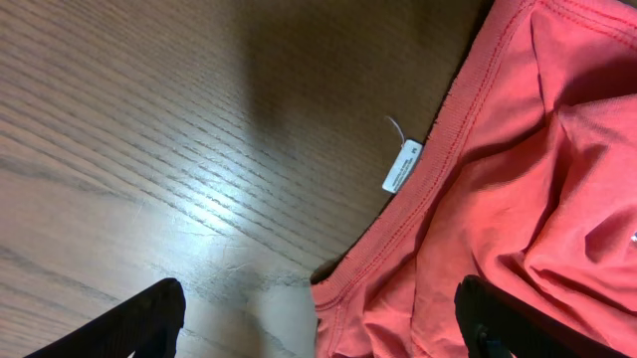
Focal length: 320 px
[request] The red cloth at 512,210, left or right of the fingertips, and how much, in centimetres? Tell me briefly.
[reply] It comes to 10.3 cm to the right.
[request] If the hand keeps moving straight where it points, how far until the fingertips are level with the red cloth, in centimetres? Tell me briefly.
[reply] Close to 7.7 cm.
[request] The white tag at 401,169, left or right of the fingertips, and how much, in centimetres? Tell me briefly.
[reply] Around 4.7 cm to the right.
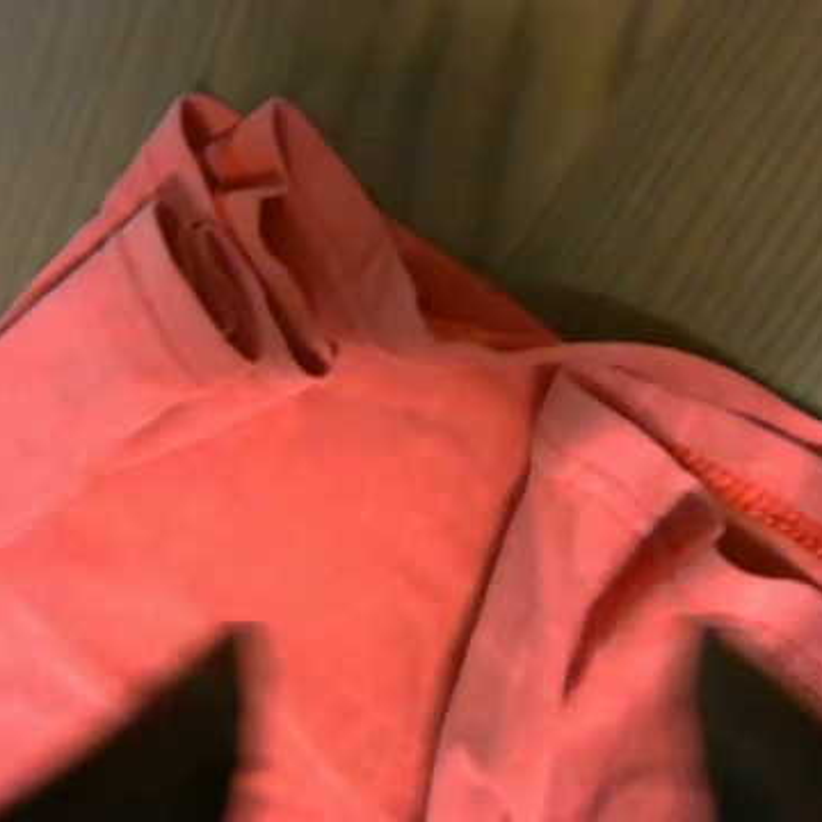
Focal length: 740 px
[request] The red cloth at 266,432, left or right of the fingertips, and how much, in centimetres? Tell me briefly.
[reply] It comes to 5.3 cm to the left.
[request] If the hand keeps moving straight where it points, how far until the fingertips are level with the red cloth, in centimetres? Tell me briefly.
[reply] Close to 10.3 cm.
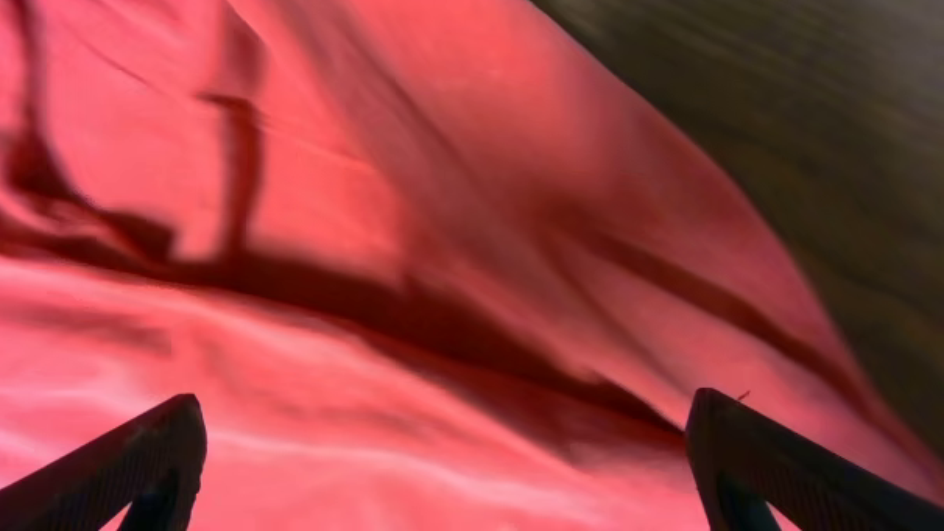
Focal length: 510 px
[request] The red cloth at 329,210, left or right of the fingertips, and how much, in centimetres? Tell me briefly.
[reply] It comes to 4.2 cm to the left.
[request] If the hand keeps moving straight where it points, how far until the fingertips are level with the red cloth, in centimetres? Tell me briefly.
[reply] Close to 10.3 cm.
